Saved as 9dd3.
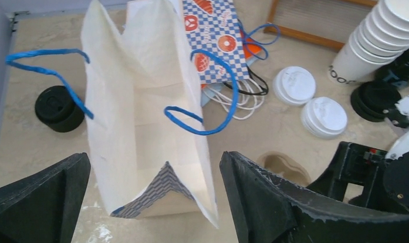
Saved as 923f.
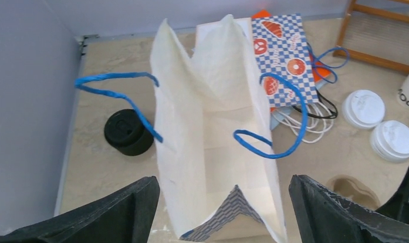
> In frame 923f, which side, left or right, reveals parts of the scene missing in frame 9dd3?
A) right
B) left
B) left
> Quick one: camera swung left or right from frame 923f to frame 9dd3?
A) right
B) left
A) right
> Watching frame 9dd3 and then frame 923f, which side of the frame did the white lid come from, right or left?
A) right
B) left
B) left
